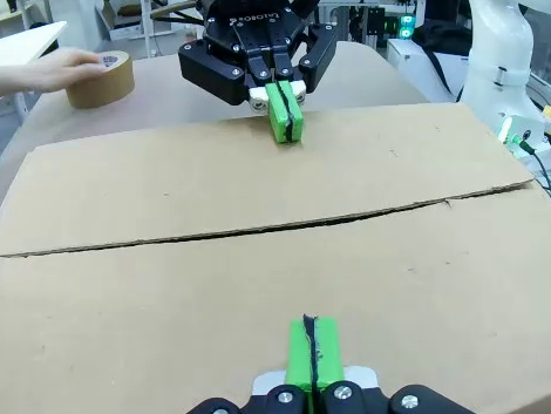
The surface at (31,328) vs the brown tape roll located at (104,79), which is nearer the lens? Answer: surface at (31,328)
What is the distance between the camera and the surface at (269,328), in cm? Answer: 17.0
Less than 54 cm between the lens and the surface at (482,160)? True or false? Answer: True
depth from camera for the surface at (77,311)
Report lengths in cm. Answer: 17.0
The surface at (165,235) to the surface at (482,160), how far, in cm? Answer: 20.8
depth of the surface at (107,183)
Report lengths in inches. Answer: 10.0
